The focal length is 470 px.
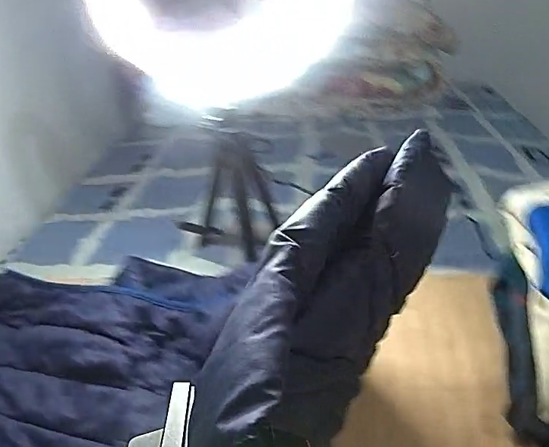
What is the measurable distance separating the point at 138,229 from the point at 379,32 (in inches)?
24.36

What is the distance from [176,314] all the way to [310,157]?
47.3cm

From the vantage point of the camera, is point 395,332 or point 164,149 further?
point 164,149

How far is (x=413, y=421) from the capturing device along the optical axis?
1.084 ft

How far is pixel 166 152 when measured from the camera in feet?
3.01

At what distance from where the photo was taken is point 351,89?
0.97m

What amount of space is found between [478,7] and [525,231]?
3.538 feet

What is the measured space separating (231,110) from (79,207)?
0.40m

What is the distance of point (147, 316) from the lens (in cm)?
43.1

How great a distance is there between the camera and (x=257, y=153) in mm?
869

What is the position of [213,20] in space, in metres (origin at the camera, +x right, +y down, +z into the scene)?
(-0.055, -0.204, 0.430)

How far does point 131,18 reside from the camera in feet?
1.37

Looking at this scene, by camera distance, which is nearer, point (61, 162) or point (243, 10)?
point (243, 10)

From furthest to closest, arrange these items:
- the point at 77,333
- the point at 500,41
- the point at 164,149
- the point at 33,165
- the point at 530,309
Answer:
the point at 500,41 → the point at 164,149 → the point at 33,165 → the point at 77,333 → the point at 530,309

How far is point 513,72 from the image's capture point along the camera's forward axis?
125.7cm

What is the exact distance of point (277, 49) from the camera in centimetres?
43.7

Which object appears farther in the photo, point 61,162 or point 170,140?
point 170,140

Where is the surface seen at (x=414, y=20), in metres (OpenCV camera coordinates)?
(0.287, -0.408, 0.843)

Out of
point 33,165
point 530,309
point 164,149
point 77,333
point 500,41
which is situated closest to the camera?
point 530,309

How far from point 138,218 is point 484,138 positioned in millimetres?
703

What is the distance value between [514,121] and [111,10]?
0.93 meters

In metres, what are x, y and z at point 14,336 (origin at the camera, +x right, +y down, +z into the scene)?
(-0.267, 0.113, 0.416)

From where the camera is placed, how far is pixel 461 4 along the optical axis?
118.3cm
